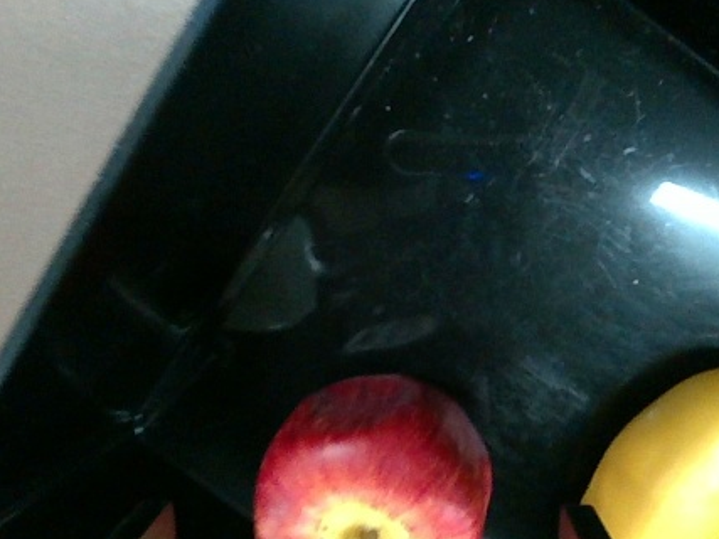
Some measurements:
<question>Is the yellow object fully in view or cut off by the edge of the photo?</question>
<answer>Cut off by the edge</answer>
<question>Is point [209, 224] farther from the camera than point [544, 384], or is it the other way around?</question>
<answer>Point [544, 384]</answer>
<question>For this image, is point [383, 128] less than 100 millimetres away from the camera? (yes/no)</question>
<answer>No</answer>
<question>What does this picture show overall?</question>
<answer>A red apple and a partly visible rounded yellow object sit in a shiny black tray on a pale surface.</answer>
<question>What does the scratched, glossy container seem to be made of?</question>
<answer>Plastic</answer>
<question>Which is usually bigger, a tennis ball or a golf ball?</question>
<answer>A tennis ball</answer>
